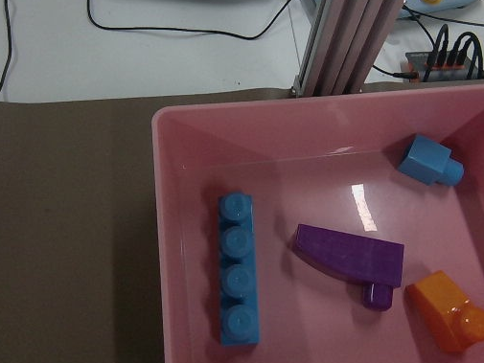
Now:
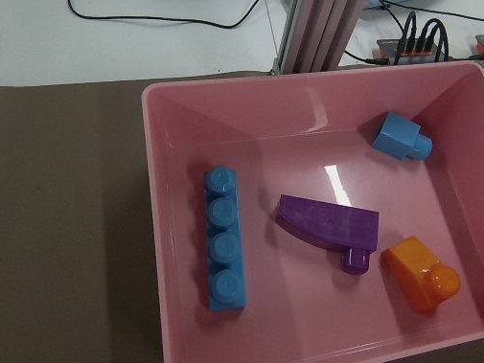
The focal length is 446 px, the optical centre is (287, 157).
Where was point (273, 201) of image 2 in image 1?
[290, 229]
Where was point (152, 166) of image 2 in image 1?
[162, 196]
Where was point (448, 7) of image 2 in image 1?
[482, 17]
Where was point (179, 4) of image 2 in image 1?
[201, 14]
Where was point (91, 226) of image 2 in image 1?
[101, 251]
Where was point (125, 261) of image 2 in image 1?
[134, 290]
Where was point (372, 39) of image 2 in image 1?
[400, 51]
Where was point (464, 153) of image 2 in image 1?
out of view
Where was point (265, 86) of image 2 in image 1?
[284, 109]
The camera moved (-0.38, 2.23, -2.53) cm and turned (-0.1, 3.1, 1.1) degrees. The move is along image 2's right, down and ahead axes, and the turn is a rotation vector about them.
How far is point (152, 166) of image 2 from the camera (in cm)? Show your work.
In image 1: (162, 196)
Lens distortion: small
Without the rotation = (162, 196) rotated by (0.1, -3.1, -1.1) degrees = (136, 199)
Disparity in y = 199 - 166 = 33 px
Pixels from centre = 199 - 157 = 42 px
Depth = (focal length * move down - pixels from centre * move ahead) / disparity = (446 * 2.23 - 42 * (-2.53)) / 33 = (994.58 - (-106.26)) / 33 = 1100.84 / 33 = 33.4 cm
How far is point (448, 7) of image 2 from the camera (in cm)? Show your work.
In image 1: (482, 17)
Lens distortion: small
Without the rotation = (482, 17) rotated by (0.1, -3.1, -1.1) degrees = (451, 16)
Disparity in y = 16 - 7 = 9 px, too small to triangulate
Depth by eye ~ 77.8 cm
